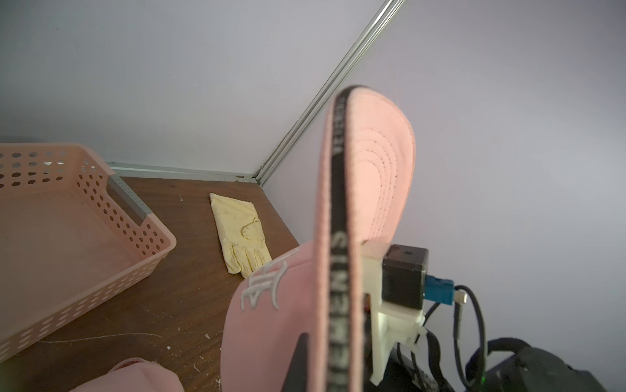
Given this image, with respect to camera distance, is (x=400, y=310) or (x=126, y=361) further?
(x=126, y=361)

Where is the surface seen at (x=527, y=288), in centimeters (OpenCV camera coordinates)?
(47.9, 15.6, 49.0)

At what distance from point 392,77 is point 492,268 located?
19.99 inches

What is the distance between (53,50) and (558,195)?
2.876ft

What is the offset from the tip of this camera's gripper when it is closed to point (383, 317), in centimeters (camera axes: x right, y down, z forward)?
(5.1, 2.0, 6.4)

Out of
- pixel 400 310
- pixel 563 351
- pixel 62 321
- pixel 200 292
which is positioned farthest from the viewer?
pixel 563 351

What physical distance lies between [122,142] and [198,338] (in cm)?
37.5

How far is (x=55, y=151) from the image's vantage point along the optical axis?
0.317 meters

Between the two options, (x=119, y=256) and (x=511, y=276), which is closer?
(x=119, y=256)

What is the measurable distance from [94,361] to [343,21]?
736 mm

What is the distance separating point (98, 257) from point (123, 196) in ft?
0.301

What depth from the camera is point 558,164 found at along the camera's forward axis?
17.71 inches

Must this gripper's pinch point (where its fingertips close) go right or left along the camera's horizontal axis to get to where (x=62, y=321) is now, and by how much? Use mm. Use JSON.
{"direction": "left", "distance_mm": 290}

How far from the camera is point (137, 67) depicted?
0.353 m

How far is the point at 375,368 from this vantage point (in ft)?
0.546

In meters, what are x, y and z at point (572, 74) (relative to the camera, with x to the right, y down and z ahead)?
(0.505, -0.254, 0.429)

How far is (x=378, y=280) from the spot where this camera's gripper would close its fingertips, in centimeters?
6.7

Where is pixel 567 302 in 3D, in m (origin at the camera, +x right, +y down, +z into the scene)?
(0.538, 0.173, 0.460)

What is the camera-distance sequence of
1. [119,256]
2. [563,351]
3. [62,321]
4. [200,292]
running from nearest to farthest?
[62,321], [119,256], [200,292], [563,351]

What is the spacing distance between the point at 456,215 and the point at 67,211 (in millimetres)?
765

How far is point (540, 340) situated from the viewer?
1.589 feet

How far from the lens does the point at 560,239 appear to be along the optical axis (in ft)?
1.503

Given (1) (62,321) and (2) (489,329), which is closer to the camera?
(1) (62,321)

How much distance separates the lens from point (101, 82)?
1.116ft

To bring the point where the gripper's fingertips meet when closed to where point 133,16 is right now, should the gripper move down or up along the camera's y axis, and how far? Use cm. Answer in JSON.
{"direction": "up", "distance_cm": 30.8}

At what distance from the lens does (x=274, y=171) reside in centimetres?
79.5

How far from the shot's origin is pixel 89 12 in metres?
0.281
